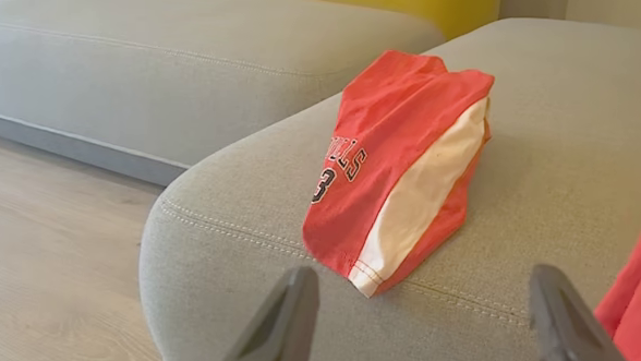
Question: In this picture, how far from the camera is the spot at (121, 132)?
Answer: around 1201 mm

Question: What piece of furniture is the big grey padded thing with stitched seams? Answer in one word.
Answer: Sofa

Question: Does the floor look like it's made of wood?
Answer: Yes, it does

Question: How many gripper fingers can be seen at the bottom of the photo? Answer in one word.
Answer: Two

